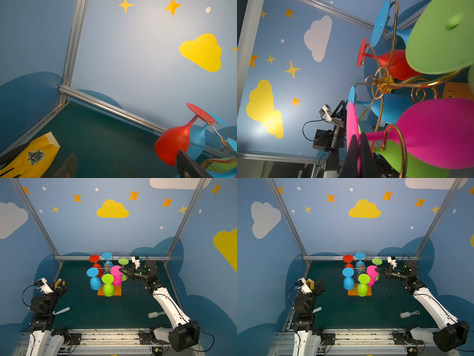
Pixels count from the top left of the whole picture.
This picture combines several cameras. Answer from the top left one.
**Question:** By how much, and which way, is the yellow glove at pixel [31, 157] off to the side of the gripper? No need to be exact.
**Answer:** Left 0.27 m.

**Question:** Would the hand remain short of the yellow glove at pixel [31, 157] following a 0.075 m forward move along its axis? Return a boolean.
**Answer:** True

